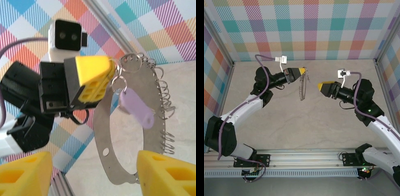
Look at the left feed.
Taking depth into account, the tiny key at (136,108) and pixel (69,19) are 73 centimetres apart.
For the tiny key at (136,108) versus pixel (69,19), the deeper object is pixel (69,19).
Relative to pixel (177,174), pixel (16,86) is further back by 17 centimetres.
In this image, the depth of pixel (27,28) is roughly 68 centimetres.
Pixel (115,87) is at a depth of 16 centimetres.
When pixel (42,50) and pixel (36,77) are compared by distance to the camera, the closer is pixel (36,77).
The distance from pixel (27,28) to pixel (42,50) is 11 centimetres.
